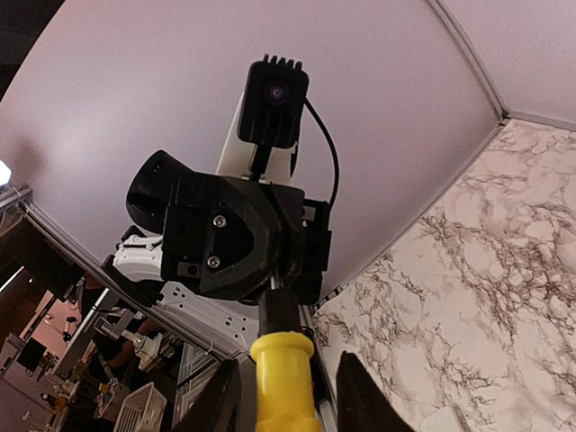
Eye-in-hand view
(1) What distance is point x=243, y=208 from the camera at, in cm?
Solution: 13.5
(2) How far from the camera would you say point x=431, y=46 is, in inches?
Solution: 24.0
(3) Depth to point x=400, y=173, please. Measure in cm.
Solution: 70.1
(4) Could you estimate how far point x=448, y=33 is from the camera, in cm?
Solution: 59.9
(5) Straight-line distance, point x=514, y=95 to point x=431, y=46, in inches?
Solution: 9.5
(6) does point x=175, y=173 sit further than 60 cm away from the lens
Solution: No.
